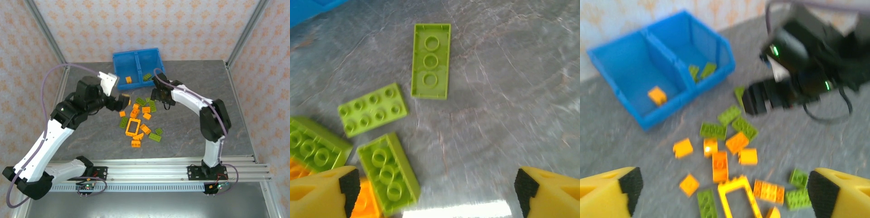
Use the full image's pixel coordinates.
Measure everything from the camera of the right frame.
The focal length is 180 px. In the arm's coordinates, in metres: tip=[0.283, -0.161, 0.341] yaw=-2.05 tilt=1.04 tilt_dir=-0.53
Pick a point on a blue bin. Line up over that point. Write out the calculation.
Blue bin: pixel (661, 116)
Spot straight below the gripper: (713, 212)
Offset right in the image ≈ -0.135 m
Offset up in the image ≈ 0.206 m
Image right, in the arm's axes = (cos(yaw), sin(yaw)) = (cos(-2.05), sin(-2.05)) = (-0.461, -0.887)
Image up, in the arm's axes = (-sin(yaw), cos(yaw)) = (0.887, -0.461)
Move = offset right × image right + offset up × image up = -0.135 × (-0.461, -0.887) + 0.206 × (0.887, -0.461) = (0.245, 0.025) m
Goal = tip + move = (0.283, -0.161) + (0.245, 0.025) = (0.528, -0.136) m
Distance to move = √(0.245² + 0.025²) = 0.246 m
Already lined up (within 0.02 m)? 0.246 ≥ 0.02, so no
